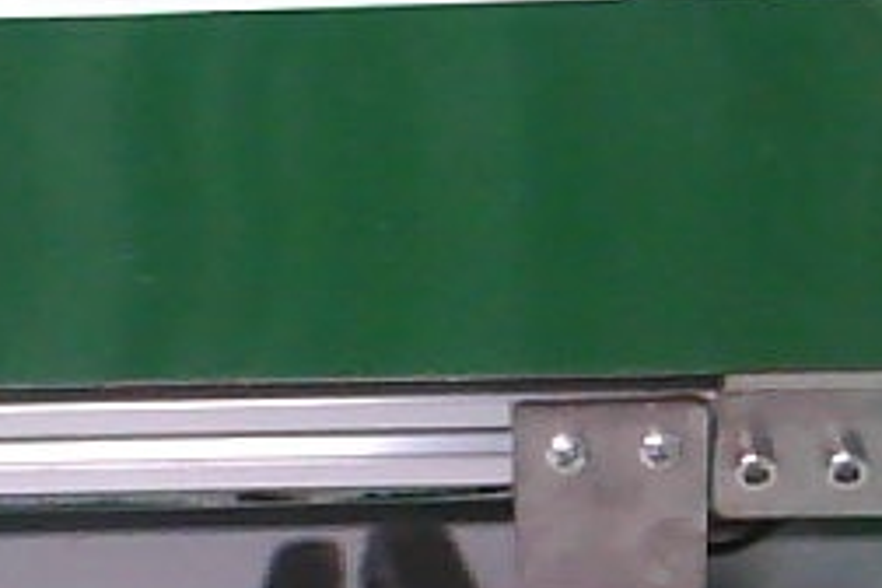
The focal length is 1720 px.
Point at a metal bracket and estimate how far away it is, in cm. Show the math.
Position in the image: (610, 477)
Endpoints: (516, 547), (705, 547)
Size in pixels = 705 - 516 = 189 px
Actual size: about 3.3 cm
Depth = focal length * actual size / size in pixels = 1720 * 3.3 / 189 = 30.0 cm
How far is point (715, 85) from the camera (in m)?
0.377
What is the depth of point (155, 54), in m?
0.403
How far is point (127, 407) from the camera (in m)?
0.295
